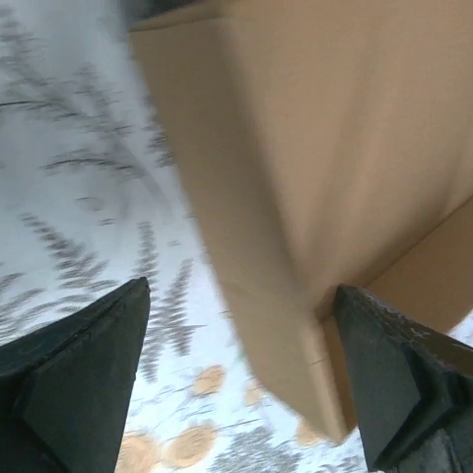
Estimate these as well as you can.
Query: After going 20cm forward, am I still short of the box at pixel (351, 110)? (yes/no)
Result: no
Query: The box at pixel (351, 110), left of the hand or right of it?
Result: right
